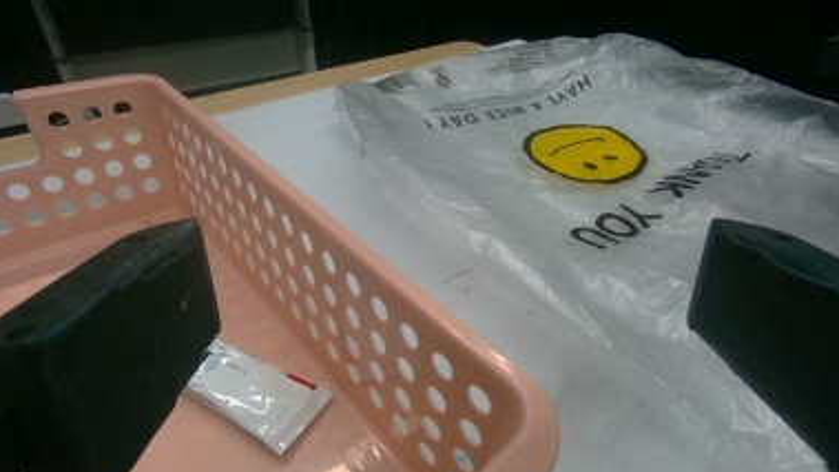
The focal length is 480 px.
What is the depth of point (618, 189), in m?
0.36
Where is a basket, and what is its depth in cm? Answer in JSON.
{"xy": [423, 455], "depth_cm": 17.2}
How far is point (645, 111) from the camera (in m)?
0.46
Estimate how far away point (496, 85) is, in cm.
44.8
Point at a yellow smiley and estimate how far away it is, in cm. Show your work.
Location: (583, 151)
Opposite edges: (525, 147), (644, 158)
Size in the image = sqrt((644 - 525)**2 + (158 - 147)**2) = 120 px
Actual size ~ 10.1 cm
Distance = focal length * actual size / size in the image = 480 * 10.1 / 120 = 40.4 cm
